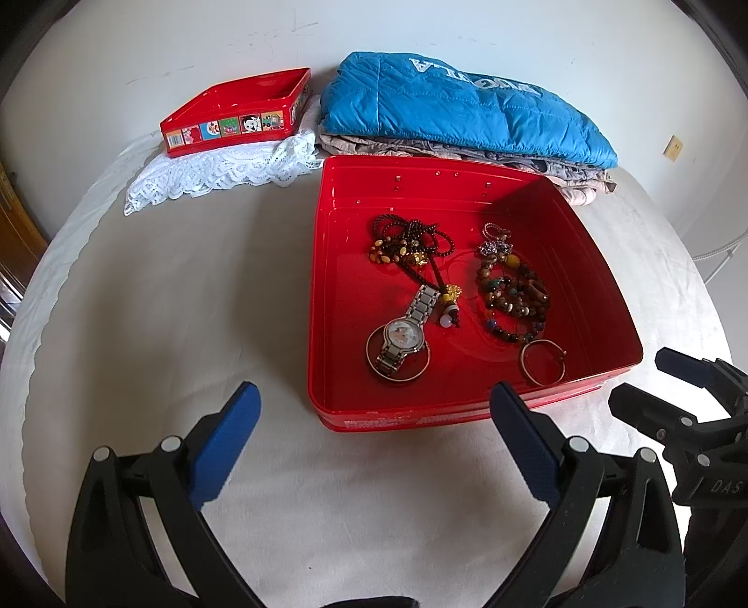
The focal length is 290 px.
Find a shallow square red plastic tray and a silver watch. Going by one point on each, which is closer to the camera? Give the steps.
Shallow square red plastic tray: pixel (356, 294), depth ~ 24.4 cm
Silver watch: pixel (403, 334), depth ~ 21.0 cm
Compare the depths: 21.0 < 24.4
Closer to the camera: silver watch
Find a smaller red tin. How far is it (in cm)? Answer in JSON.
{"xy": [255, 108], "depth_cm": 31.0}
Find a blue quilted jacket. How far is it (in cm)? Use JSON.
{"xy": [409, 96], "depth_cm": 29.6}
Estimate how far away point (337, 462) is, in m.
0.173
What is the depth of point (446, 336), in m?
0.228
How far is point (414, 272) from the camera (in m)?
0.254
